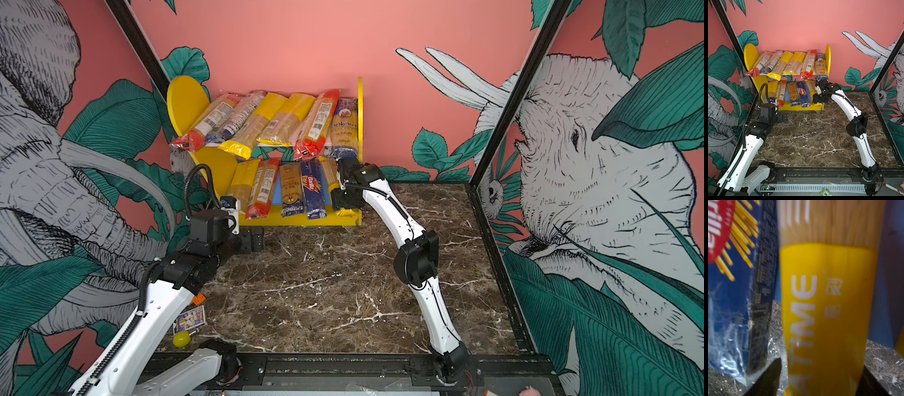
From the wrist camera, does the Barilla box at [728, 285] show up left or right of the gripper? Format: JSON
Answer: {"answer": "left"}
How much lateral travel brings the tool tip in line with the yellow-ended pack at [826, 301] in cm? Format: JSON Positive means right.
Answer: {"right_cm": 0.6}
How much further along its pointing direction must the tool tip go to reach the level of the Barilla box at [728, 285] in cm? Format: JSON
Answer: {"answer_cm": 2.3}
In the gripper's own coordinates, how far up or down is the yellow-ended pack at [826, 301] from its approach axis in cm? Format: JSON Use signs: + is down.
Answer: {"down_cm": -6.3}
